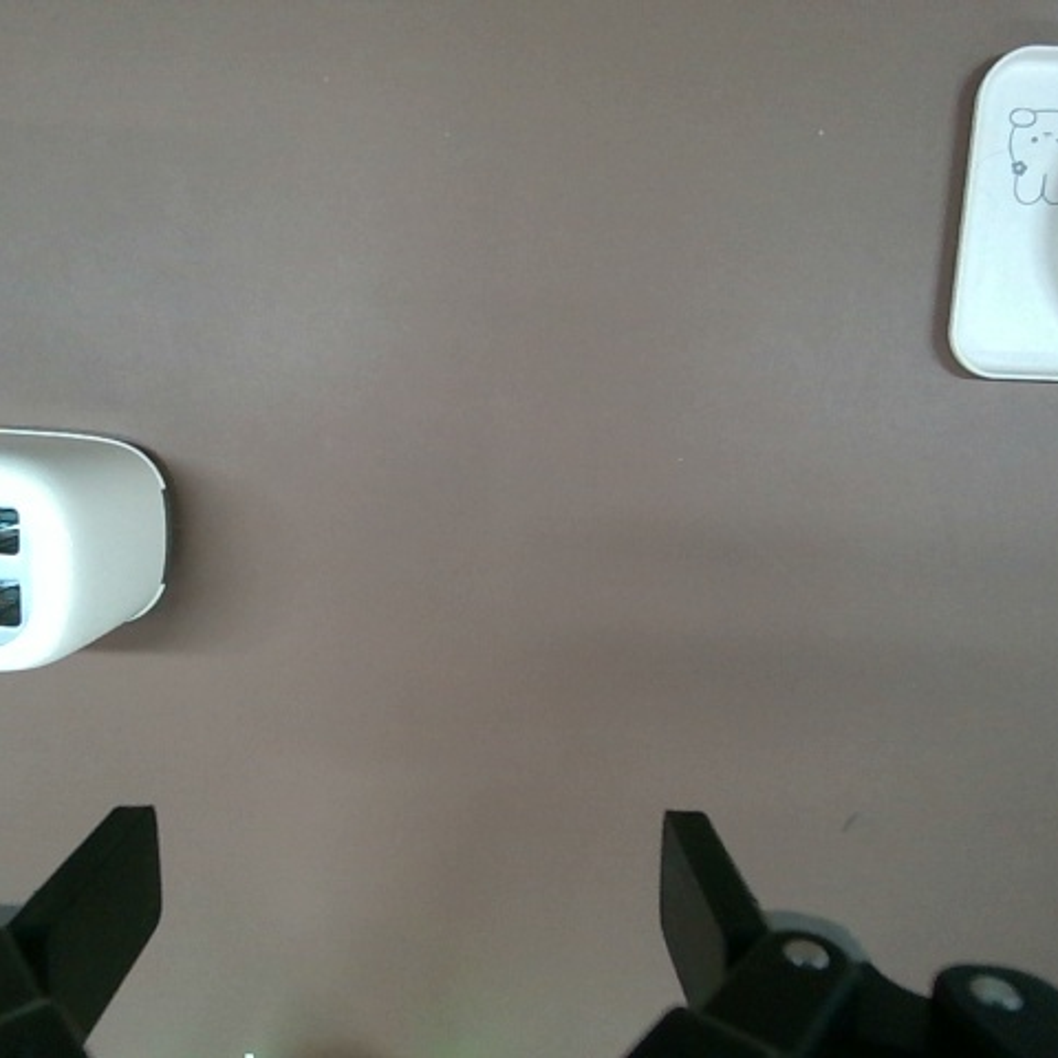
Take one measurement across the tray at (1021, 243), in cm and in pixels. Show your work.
True size ≈ 22.5 cm
Edges: (1055, 47), (1055, 380)
Size in pixels = 380 − 47 = 333 px
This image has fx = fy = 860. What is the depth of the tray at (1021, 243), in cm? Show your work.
Distance = focal length × true size ÷ size in pixels = 860 × 22.5 ÷ 333 = 58.1 cm
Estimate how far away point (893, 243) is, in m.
0.60
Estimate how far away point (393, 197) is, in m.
0.60
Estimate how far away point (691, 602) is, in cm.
63.9
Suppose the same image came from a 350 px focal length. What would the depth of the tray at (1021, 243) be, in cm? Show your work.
Distance = focal length × true size ÷ size in pixels = 350 × 22.5 ÷ 333 = 23.6 cm
